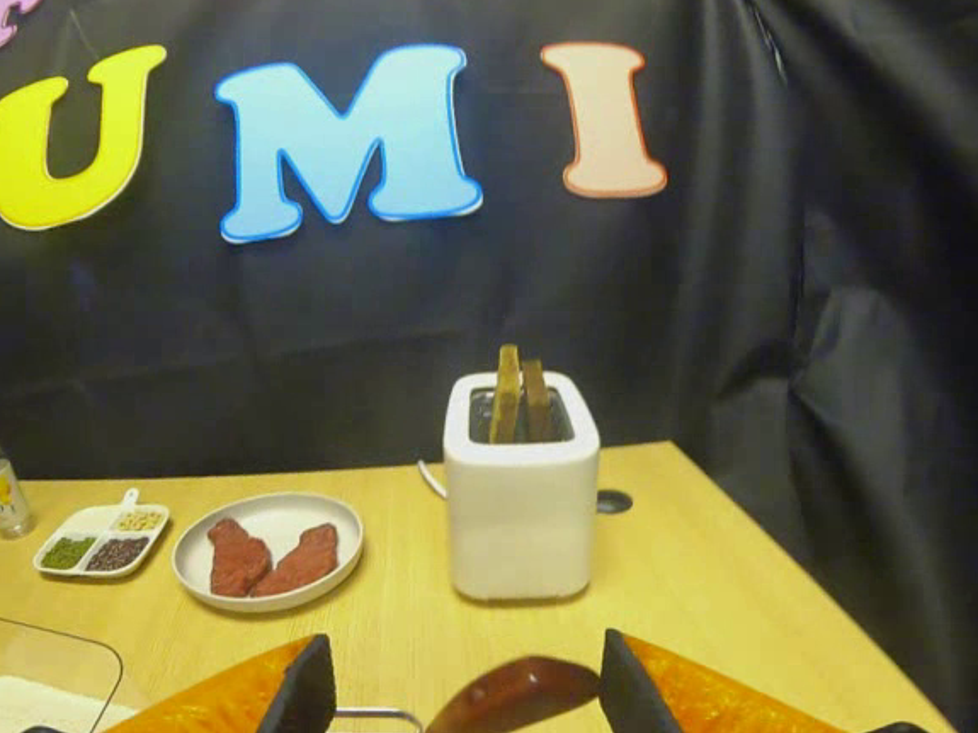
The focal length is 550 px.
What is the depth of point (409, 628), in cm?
41.1
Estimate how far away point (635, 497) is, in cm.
59.7
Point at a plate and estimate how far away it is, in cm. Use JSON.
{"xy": [269, 551], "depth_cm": 51.4}
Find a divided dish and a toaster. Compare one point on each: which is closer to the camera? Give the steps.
Divided dish: at (104, 543), depth ~ 51.8 cm
Toaster: at (521, 499), depth ~ 39.4 cm
Depths: 39.4 < 51.8
Answer: toaster
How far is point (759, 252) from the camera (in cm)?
72.1
